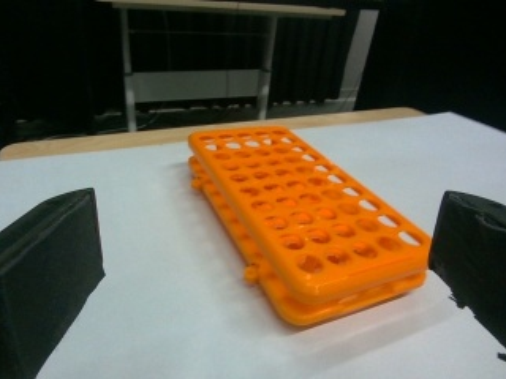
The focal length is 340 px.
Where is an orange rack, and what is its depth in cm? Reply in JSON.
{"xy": [334, 250], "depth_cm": 23.6}
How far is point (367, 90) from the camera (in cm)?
162.0
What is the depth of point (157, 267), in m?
0.27
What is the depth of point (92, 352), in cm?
20.9
